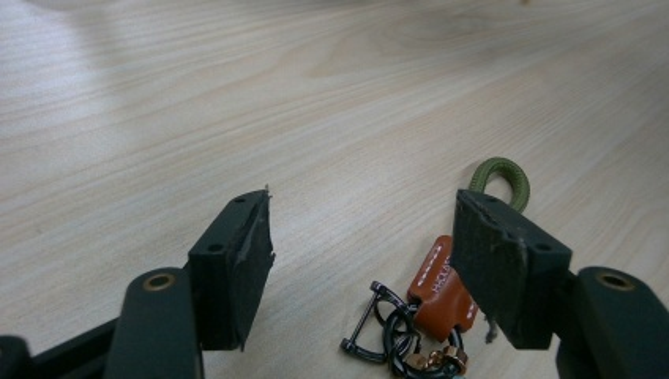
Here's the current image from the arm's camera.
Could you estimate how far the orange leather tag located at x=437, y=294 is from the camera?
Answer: 12.2 cm
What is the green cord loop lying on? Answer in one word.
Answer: Table
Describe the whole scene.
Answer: Two black gripper jaws reach in from the bottom of the view over a pale wood-grain surface. Between them and partly behind the right jaw lies a keychain with a brown leather piece, black metal rings and a clasp, and a green cord loop. The rest of the surface is mostly clear.
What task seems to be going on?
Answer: The open gripper seems to be getting ready to pick up the keychain.
